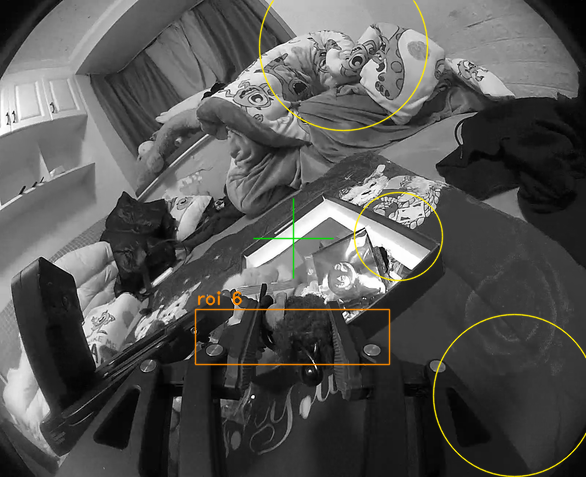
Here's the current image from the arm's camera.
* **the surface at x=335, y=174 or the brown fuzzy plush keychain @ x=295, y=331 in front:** brown fuzzy plush keychain @ x=295, y=331
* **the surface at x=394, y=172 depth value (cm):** 41
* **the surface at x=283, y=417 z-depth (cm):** 15
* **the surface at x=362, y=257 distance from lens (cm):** 20
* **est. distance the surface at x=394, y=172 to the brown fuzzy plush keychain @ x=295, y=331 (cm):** 42
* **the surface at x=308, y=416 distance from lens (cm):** 15
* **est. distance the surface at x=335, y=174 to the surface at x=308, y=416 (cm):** 60
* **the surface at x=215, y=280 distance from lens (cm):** 54
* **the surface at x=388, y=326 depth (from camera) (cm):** 18
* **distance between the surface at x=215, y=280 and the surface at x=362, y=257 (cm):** 43
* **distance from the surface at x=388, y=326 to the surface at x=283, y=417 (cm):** 12
